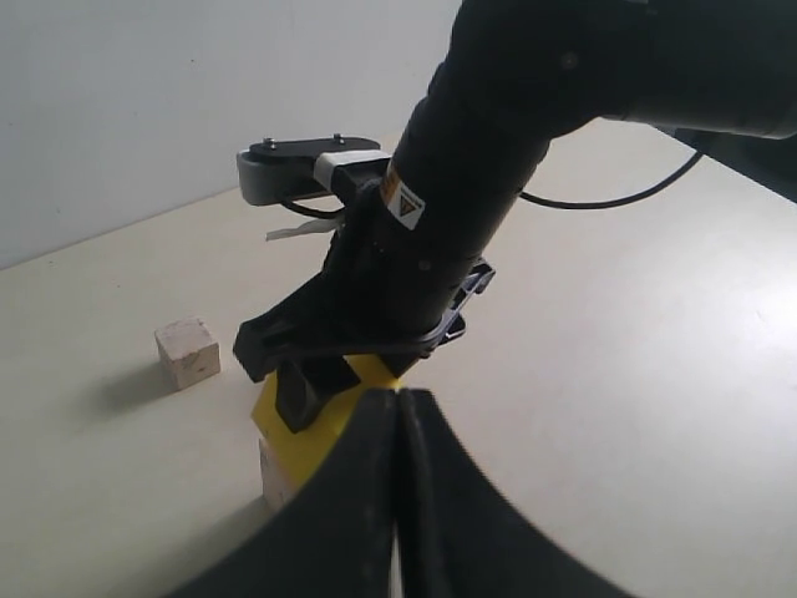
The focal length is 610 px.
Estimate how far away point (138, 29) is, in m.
0.558
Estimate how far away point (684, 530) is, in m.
0.484
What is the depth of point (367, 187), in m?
0.294
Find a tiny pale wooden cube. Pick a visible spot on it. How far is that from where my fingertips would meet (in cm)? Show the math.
Where the fingertips would meet: at (404, 434), depth ≈ 12.0 cm
Tiny pale wooden cube: at (187, 345), depth ≈ 51.0 cm
Ahead = object depth − fingertip depth = 51.0 − 12.0 = 39.0 cm
Right of the fingertips ≈ -17.4 cm
Down from the fingertips ≈ 3.0 cm
Total distance = √(ahead² + right² + down²) = √(39.0² + (-17.4)² + 3.0²) = 42.8 cm
